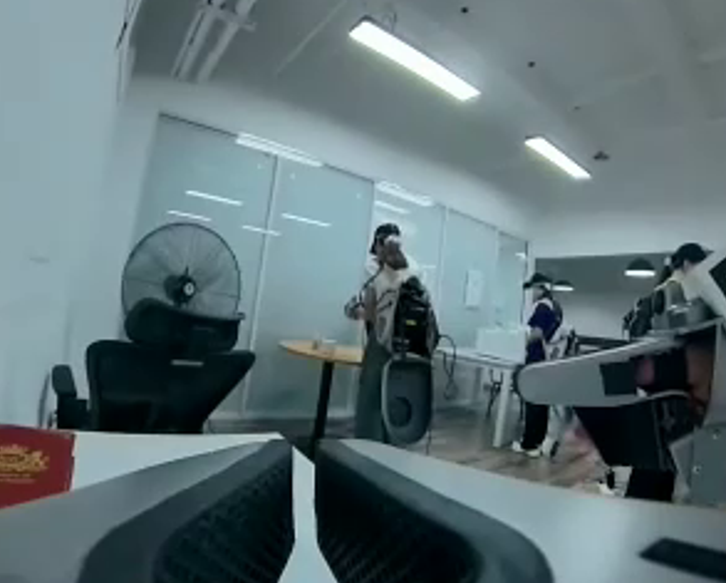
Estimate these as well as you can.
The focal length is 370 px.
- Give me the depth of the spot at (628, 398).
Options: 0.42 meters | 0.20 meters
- 0.20 meters
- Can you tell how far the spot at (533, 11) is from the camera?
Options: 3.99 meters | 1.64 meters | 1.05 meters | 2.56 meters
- 2.56 meters
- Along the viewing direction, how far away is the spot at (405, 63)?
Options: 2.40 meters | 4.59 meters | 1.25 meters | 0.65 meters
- 2.40 meters
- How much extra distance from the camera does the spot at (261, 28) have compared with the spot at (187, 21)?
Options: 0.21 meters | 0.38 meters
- 0.38 meters
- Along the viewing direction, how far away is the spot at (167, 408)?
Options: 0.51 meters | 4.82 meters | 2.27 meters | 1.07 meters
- 1.07 meters
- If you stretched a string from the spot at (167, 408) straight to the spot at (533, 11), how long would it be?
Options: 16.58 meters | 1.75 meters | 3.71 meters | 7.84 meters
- 3.71 meters
